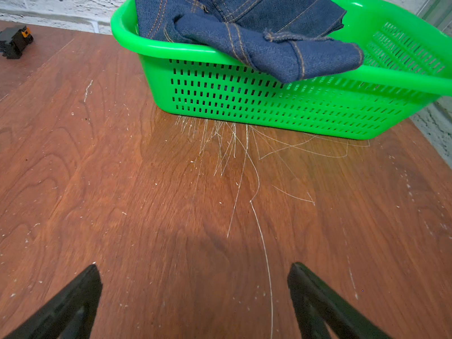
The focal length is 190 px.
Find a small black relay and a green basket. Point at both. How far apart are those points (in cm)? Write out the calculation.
Small black relay: at (5, 41), depth ≈ 30.5 cm
Green basket: at (256, 97), depth ≈ 20.7 cm
Gap in the image plane ≈ 39.3 cm
Depth gap = 30.5 - 20.7 = 9.8 cm
Distance = √(gap in the image plane² + depth gap²) = √(39.3² + 9.8²) = 40.5 cm
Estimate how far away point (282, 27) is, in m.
0.252
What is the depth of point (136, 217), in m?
0.171
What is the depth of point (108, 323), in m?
0.127
